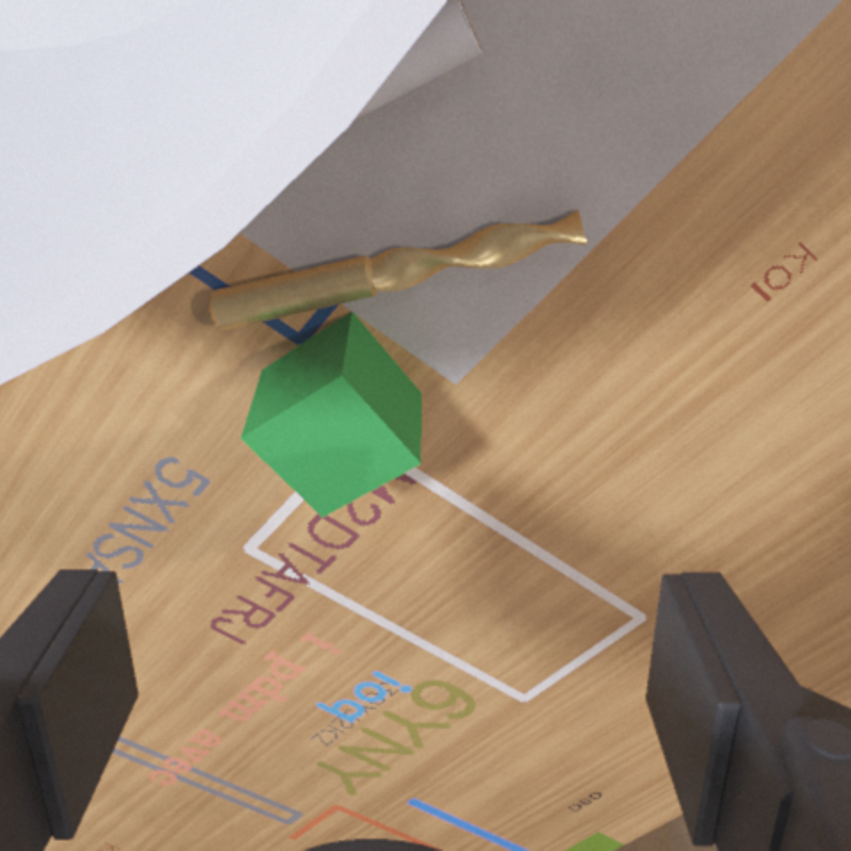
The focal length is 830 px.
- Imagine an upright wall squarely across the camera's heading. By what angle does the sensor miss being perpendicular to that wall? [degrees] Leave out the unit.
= 36
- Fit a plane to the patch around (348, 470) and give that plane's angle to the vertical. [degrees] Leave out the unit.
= 90
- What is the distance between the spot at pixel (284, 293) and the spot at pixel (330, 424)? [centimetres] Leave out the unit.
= 3
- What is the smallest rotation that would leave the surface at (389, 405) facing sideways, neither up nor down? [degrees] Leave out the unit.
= 0
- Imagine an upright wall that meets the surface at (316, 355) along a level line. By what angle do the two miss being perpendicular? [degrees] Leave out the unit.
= 90
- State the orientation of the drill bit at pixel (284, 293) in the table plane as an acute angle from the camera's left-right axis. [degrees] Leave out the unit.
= 14
